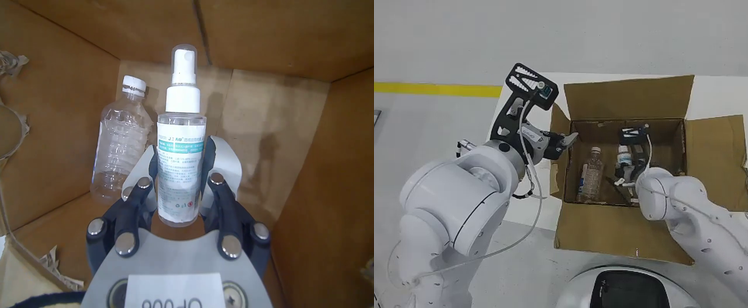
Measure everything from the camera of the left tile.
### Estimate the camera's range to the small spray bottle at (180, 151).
0.10 m

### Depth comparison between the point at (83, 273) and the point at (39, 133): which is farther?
The point at (39, 133)

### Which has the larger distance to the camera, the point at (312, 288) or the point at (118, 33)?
The point at (118, 33)

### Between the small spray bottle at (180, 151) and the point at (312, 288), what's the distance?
0.16 m

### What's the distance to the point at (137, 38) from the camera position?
0.15 m

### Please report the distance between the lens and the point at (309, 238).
0.12 m

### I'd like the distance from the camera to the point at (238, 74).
0.17 m

